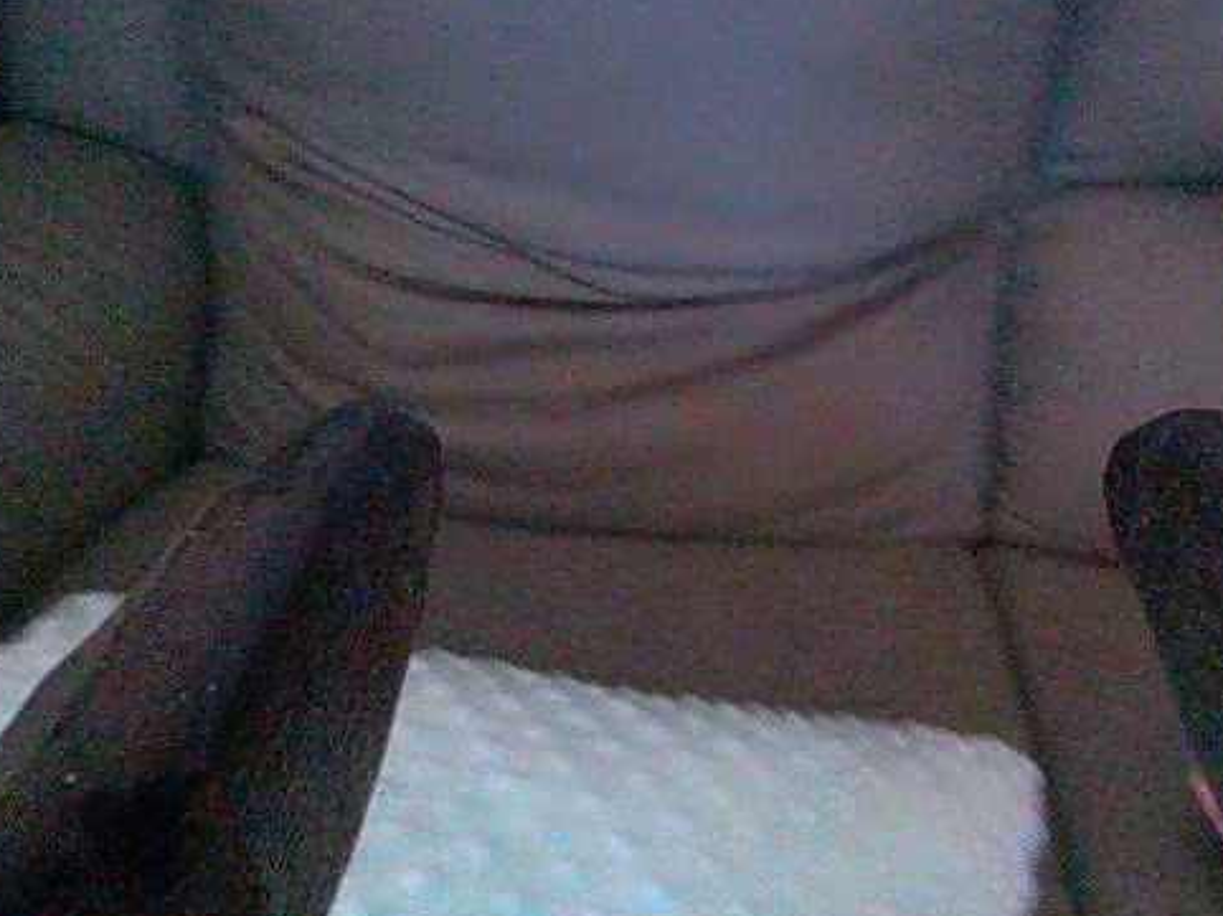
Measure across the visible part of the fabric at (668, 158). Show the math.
True size ≈ 46.8 cm
Edges: (222, 158), (1028, 158)
Size in pixels = 1028 - 222 = 806 px
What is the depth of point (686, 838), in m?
0.33
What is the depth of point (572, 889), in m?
0.31
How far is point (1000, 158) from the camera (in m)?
0.60
